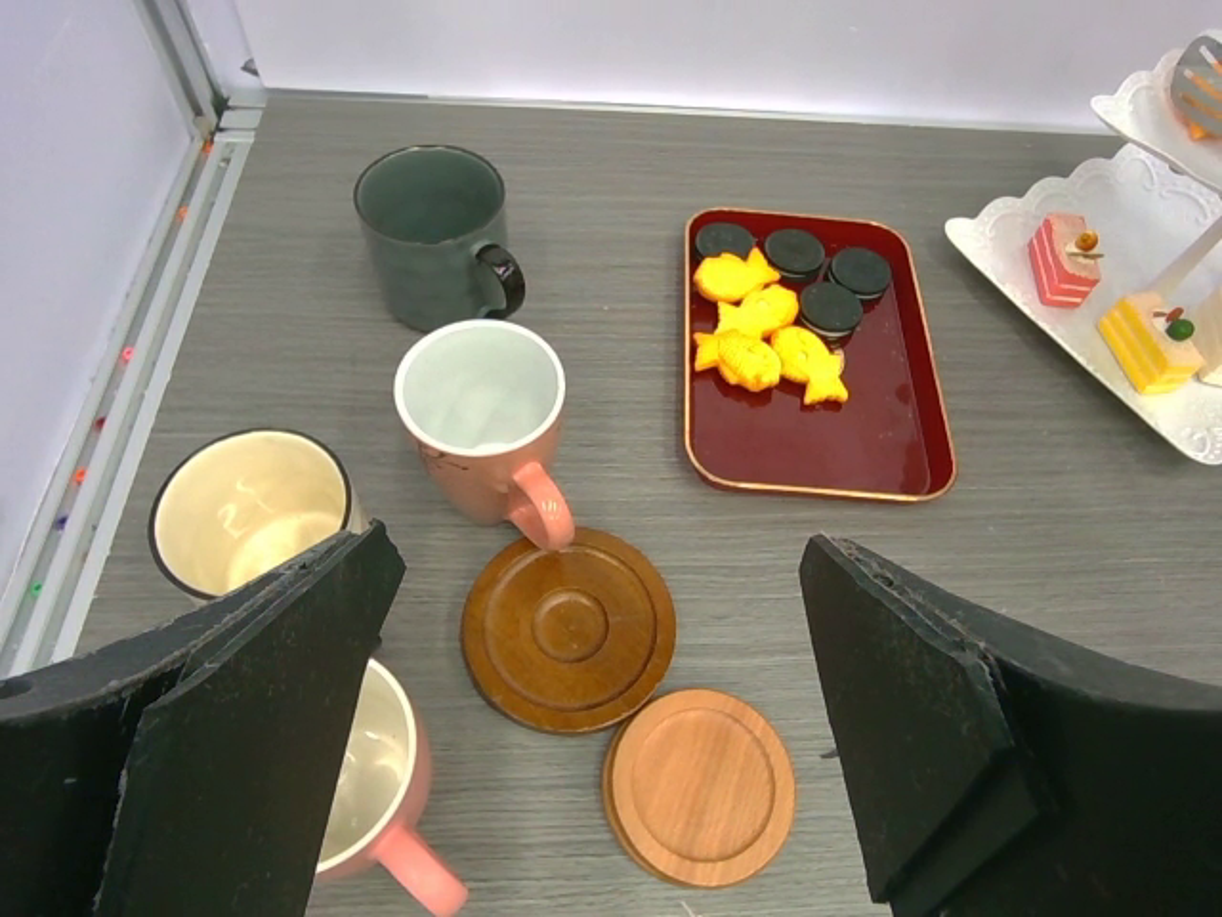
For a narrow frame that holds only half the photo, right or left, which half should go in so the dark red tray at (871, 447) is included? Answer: right
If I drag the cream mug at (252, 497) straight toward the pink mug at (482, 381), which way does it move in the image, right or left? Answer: right
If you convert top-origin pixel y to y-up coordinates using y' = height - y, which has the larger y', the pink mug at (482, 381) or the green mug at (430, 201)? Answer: the green mug
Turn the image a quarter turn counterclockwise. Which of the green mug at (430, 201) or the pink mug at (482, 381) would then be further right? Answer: the pink mug
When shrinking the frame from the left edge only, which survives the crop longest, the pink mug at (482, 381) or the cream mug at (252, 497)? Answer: the pink mug
